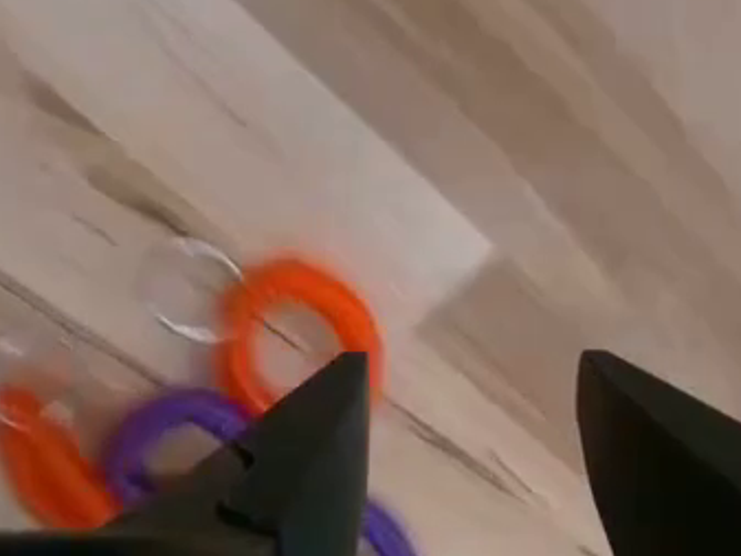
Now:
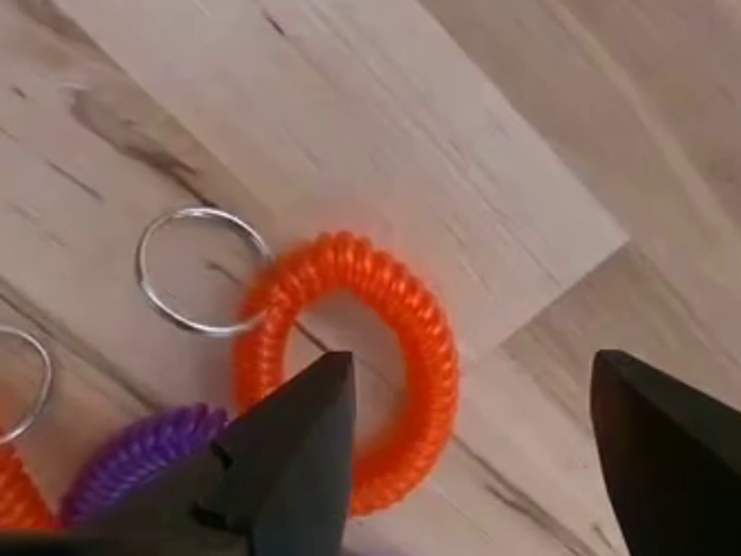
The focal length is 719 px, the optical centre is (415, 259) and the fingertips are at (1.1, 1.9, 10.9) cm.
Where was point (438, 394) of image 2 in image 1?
[372, 368]
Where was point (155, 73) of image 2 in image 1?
[145, 150]
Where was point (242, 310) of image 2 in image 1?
[221, 315]
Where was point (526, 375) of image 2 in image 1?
[433, 350]
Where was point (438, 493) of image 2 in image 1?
[375, 437]
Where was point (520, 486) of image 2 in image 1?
[434, 428]
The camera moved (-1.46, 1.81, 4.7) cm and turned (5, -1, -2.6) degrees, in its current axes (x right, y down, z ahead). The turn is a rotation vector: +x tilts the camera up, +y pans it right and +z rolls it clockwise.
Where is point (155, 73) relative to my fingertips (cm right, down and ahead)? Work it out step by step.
In image 1: (145, 150)
Lens distortion: small
Without the rotation = (145, 150) rotated by (-5, 1, 2.6) degrees = (166, 202)
Shift in y = 202 - 73 = 129 px
Pixels from centre = 202 - 259 = -57 px
Depth = (focal length * move down - pixels from centre * move ahead) / shift = (719 * 1.81 - (-57) * 4.7) / 129 = (1301.39 - (-267.9)) / 129 = 1569.29 / 129 = 12.2 cm
Right of the camera = (x - centre x) * depth / focal length = (155 - 415) * 12.2 / 719 = -4.4 cm
Down from the camera = (y - centre y) * depth / focal length = (73 - 259) * 12.2 / 719 = -3.2 cm
Offset = (right, down, depth) - fingertips = (-4.4, -3.2, 12.2) - (1.1, 1.9, 10.9) = (-5.5, -5.1, 1.3) cm
Would the fingertips close on that exact spot? no
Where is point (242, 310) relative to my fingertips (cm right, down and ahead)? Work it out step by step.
In image 1: (221, 315)
Lens distortion: small
Without the rotation = (221, 315) rotated by (-5, 1, 2.6) degrees = (229, 370)
Shift in y = 370 - 310 = 60 px
Pixels from centre = 370 - 259 = 111 px
Depth = (focal length * move down - pixels from centre * move ahead) / shift = (719 * 1.81 - 111 * 4.7) / 60 = (1301.39 - 521.7) / 60 = 779.69 / 60 = 13.0 cm
Right of the camera = (x - centre x) * depth / focal length = (242 - 415) * 13.0 / 719 = -3.1 cm
Down from the camera = (y - centre y) * depth / focal length = (310 - 259) * 13.0 / 719 = 0.9 cm
Offset = (right, down, depth) - fingertips = (-3.1, 0.9, 13.0) - (1.1, 1.9, 10.9) = (-4.2, -1.0, 2.1) cm
Would the fingertips close on that exact spot? no
